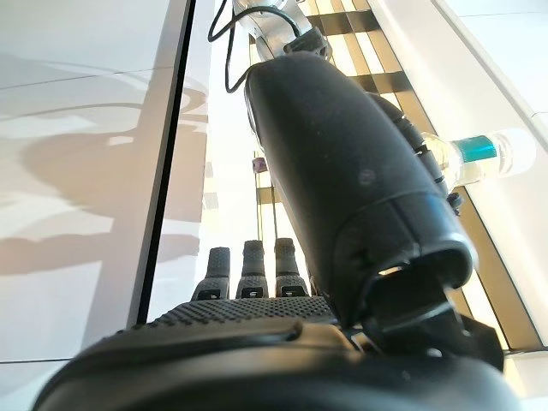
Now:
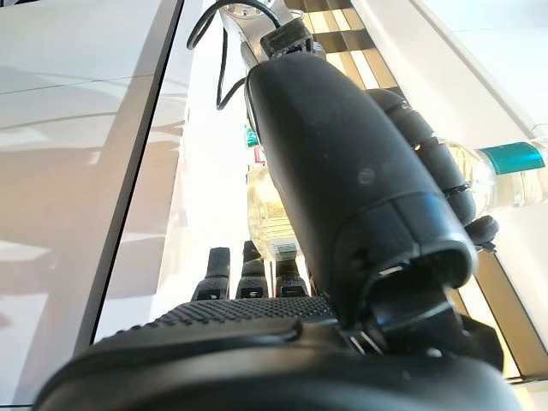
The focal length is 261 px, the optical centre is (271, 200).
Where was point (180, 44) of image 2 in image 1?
[197, 38]
